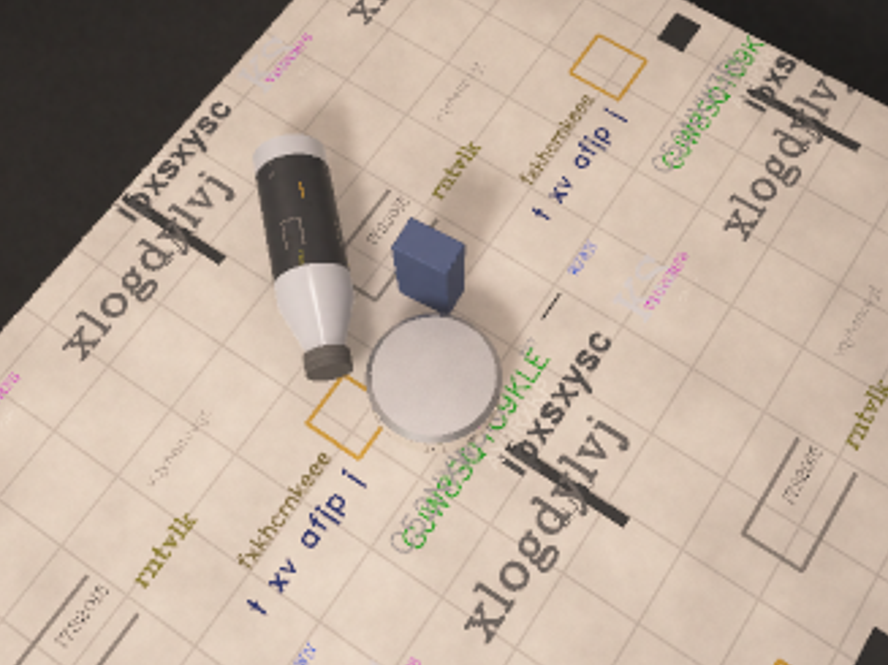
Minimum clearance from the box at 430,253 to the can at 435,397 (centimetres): 1 cm
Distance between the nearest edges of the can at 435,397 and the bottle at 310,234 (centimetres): 1 cm
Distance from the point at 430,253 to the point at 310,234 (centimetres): 8 cm
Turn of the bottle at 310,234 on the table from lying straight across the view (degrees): 78°
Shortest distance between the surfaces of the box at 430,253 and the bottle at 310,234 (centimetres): 3 cm
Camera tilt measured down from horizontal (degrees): 69°
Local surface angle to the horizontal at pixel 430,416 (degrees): 0°
